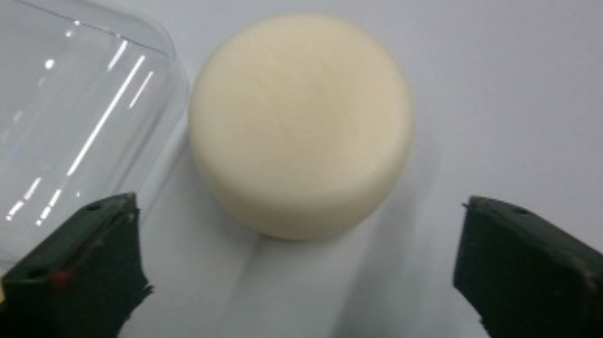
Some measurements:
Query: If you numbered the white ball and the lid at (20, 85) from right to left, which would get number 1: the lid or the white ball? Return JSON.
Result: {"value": "the white ball"}
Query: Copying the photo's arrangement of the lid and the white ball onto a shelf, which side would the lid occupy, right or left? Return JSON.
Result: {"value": "left"}
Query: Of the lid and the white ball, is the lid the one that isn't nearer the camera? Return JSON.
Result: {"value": "yes"}
